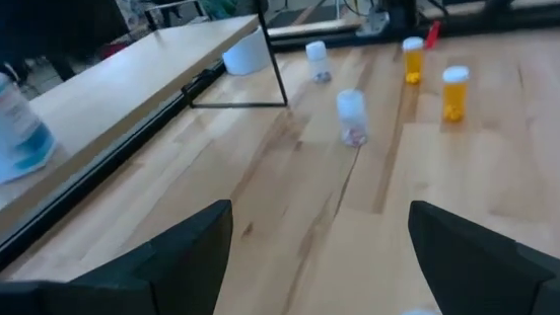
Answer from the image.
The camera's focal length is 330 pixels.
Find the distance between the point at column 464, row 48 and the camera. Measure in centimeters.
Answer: 53.1 cm
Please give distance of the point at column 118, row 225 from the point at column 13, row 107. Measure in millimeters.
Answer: 212 mm
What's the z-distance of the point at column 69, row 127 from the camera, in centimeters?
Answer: 29.3 cm
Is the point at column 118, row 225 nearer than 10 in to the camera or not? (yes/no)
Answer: no
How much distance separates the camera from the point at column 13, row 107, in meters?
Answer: 0.221 m
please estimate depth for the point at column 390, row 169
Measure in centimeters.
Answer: 35.3 cm
